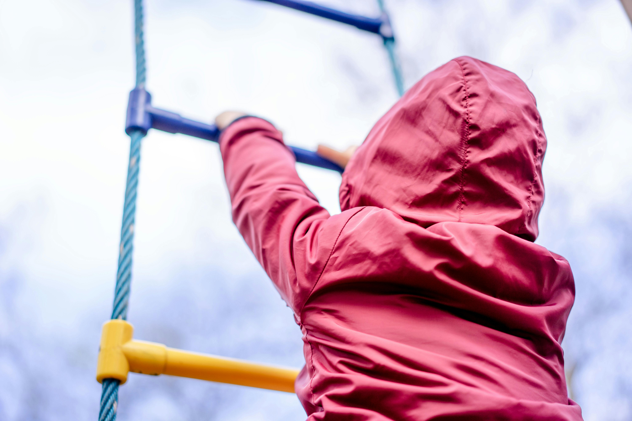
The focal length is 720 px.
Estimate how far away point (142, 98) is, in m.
1.081
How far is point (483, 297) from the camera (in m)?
0.679
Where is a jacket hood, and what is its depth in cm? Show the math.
Location: (455, 151)
Edge pixels: (344, 176), (543, 134)
Apparent size = √((543 - 344)² + (176 - 134)²) = 203 px
Real size ≈ 21.3 cm
Distance = focal length · real size / apparent size = 720 · 21.3 / 203 = 75.5 cm
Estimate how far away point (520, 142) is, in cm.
75.1
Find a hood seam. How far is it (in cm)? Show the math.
Location: (464, 147)
Edge pixels: (459, 62), (459, 221)
Apparent size = 221 - 62 = 159 px
Real size ≈ 16.3 cm
Distance = focal length · real size / apparent size = 720 · 16.3 / 159 = 73.8 cm
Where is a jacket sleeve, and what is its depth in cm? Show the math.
Location: (277, 209)
Edge pixels: (239, 120), (309, 293)
Apparent size = √((309 - 239)² + (293 - 120)²) = 187 px
Real size ≈ 21.4 cm
Distance = focal length · real size / apparent size = 720 · 21.4 / 187 = 82.4 cm
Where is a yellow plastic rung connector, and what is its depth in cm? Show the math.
Location: (180, 362)
Edge pixels: (100, 348), (292, 380)
Apparent size = √((292 - 100)² + (380 - 348)²) = 195 px
Real size ≈ 24.8 cm
Distance = focal length · real size / apparent size = 720 · 24.8 / 195 = 91.6 cm
